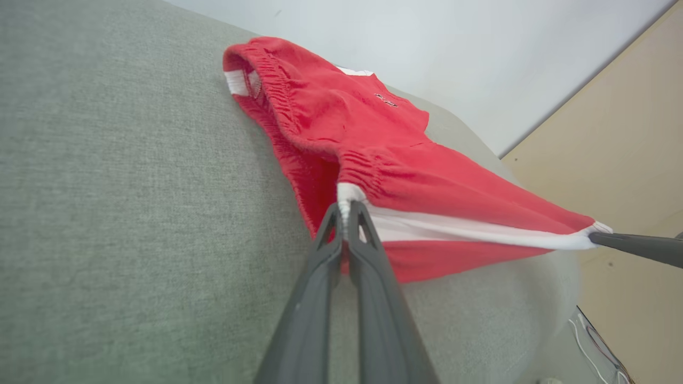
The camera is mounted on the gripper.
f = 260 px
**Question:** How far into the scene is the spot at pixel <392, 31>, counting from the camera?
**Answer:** 58.1 centimetres

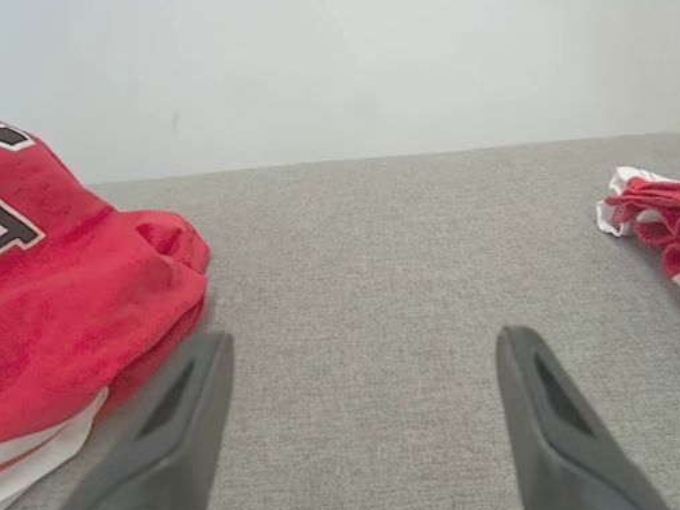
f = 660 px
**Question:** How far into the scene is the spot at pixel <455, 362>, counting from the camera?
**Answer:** 26.7 centimetres

